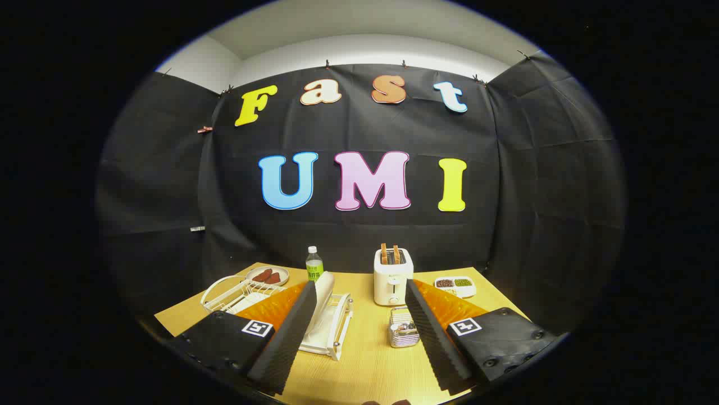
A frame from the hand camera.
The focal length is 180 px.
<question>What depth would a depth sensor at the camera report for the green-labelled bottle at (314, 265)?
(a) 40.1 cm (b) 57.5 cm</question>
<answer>(b) 57.5 cm</answer>
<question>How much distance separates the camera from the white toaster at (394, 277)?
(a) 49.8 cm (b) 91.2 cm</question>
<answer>(a) 49.8 cm</answer>
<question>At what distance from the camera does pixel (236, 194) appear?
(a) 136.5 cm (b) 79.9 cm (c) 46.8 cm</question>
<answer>(b) 79.9 cm</answer>
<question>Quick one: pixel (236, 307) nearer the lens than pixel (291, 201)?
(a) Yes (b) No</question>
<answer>(a) Yes</answer>
